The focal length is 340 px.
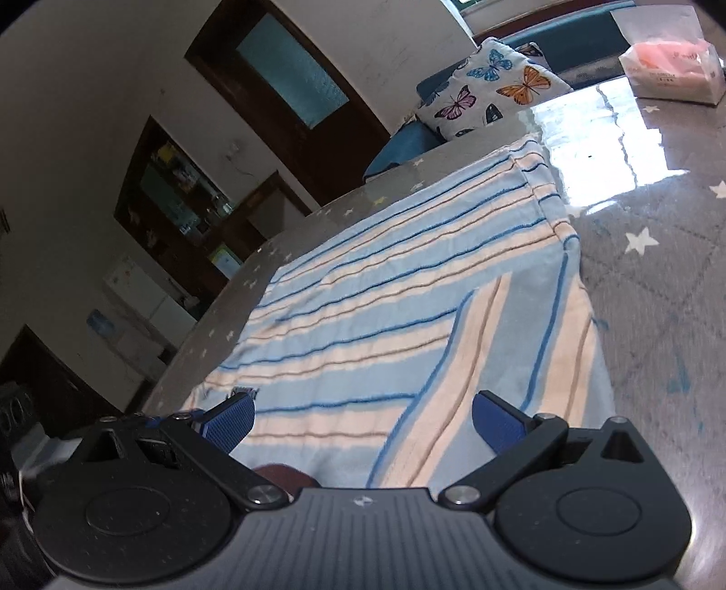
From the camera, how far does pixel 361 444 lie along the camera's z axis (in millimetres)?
183

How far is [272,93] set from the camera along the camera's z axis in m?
2.188

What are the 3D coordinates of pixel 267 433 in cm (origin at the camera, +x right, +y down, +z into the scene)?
(-7.5, 9.4, 25.2)

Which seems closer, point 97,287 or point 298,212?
point 298,212

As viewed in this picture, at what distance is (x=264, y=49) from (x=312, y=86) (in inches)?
20.98

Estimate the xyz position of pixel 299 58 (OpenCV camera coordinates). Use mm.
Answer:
(-473, -1960, 1997)

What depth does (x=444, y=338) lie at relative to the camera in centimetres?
20.3

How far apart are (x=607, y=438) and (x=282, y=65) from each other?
9.533 feet

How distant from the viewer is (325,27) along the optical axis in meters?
1.452

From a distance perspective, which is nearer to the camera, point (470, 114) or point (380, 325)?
point (380, 325)

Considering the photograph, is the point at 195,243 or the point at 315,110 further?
the point at 195,243

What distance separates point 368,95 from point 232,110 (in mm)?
1117

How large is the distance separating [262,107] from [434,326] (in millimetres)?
2680

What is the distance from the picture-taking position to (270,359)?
0.347m

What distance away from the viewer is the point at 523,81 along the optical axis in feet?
3.389

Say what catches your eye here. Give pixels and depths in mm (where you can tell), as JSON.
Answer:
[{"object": "butterfly cushion", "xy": [489, 91], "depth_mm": 1124}, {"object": "dark door", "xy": [290, 82], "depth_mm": 2181}, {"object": "tissue box", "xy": [671, 68]}]

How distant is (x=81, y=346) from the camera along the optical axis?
10.837ft

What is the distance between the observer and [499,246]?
0.745ft
